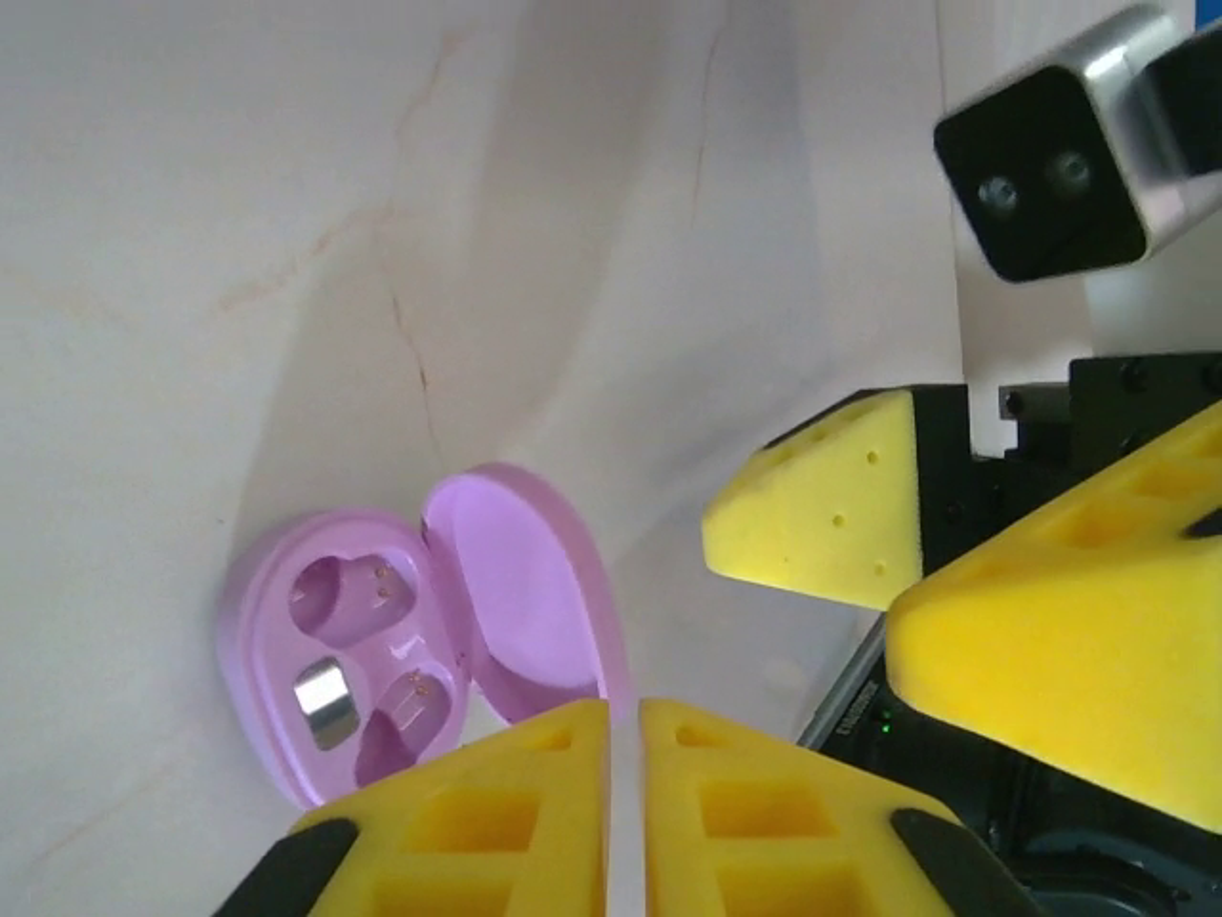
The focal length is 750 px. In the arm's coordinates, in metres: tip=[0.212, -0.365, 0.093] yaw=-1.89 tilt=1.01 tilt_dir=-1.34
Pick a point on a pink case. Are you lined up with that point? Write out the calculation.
Pink case: at (489, 597)
Where the gripper would land if it went straight down: (342, 663)
Offset right in the picture ≈ 0.030 m
Offset up in the picture ≈ 0.008 m
Picture right, in the arm's axes = (cos(yaw), sin(yaw)) = (cos(-1.89), sin(-1.89)) = (-0.314, -0.949)
Picture up, in the arm's axes = (-sin(yaw), cos(yaw)) = (0.949, -0.314)
Move = offset right · picture right + offset up · picture up = 0.030 · (-0.314, -0.949) + 0.008 · (0.949, -0.314) = (-0.002, -0.031) m
Target = tip + move = (0.212, -0.365) + (-0.002, -0.031) = (0.210, -0.396) m
Distance to move = √((-0.002)² + (-0.031)²) = 0.031 m
Lined up (within 0.02 m)? 0.031 ≥ 0.02, so no
